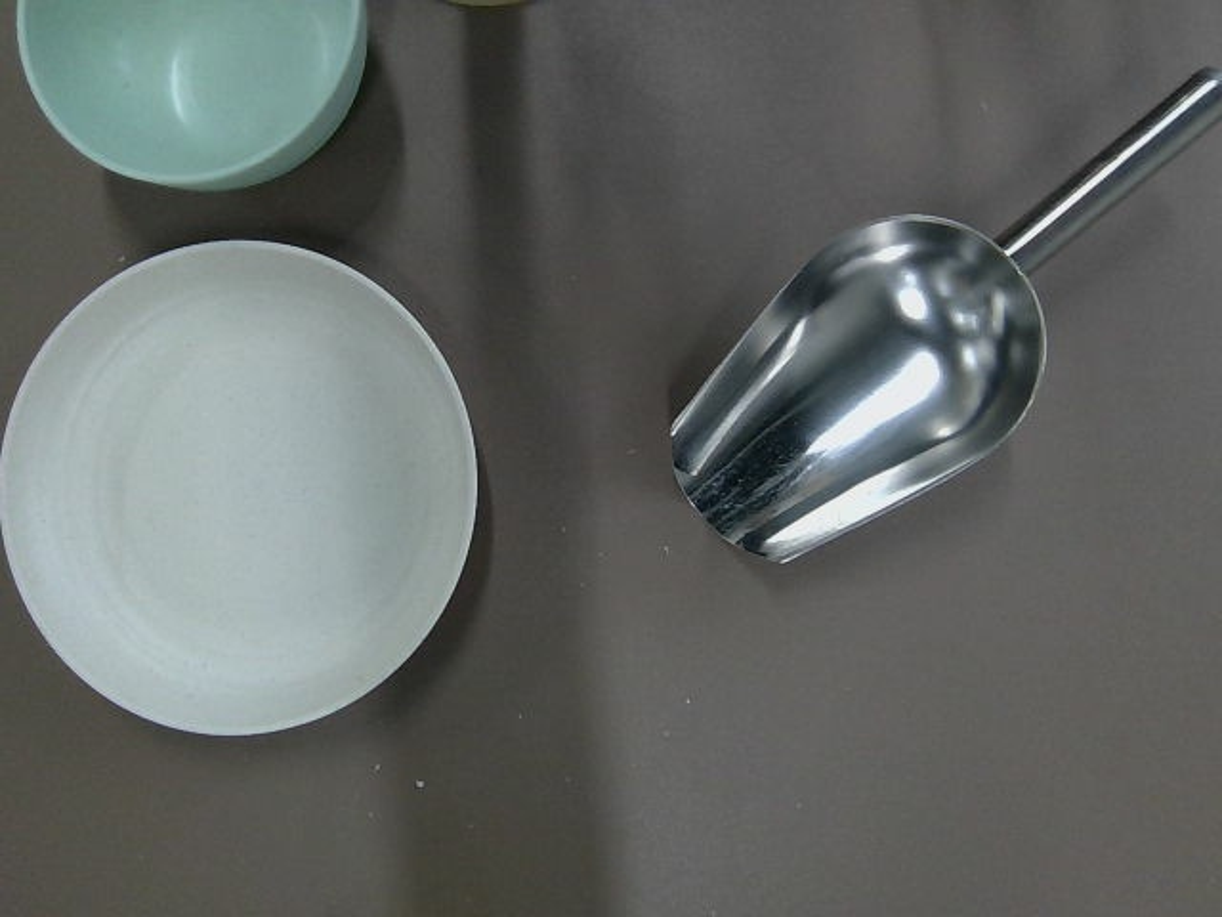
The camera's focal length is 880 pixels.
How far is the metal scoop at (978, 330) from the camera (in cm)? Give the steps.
Physical span ≈ 8.2 cm
Opposite edges: (918, 216), (1023, 416)
Apparent span = √((1023 - 918)² + (416 - 216)²) = 226 px
Distance = focal length × physical span / apparent span = 880 × 8.2 / 226 = 31.9 cm
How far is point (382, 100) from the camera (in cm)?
38.3
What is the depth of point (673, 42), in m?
0.373
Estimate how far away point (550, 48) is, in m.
0.377
